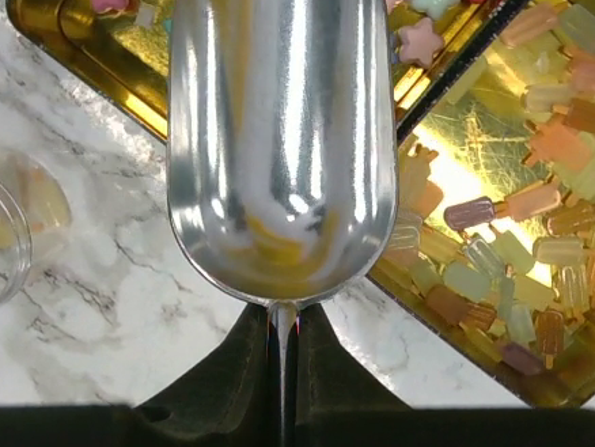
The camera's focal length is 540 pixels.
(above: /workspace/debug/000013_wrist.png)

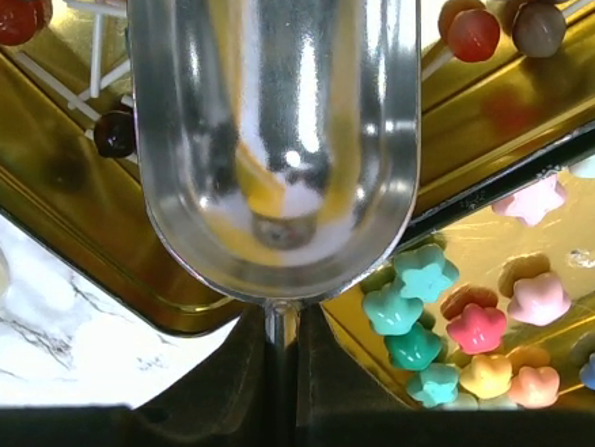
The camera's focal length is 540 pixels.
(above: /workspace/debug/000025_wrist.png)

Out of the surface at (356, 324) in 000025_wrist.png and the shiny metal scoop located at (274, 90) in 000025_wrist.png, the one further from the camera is the surface at (356, 324) in 000025_wrist.png.
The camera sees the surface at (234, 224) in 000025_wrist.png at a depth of 11.4 cm.
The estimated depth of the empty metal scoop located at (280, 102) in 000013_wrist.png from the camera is 12.7 cm.
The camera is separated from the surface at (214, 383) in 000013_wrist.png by 8.6 cm.
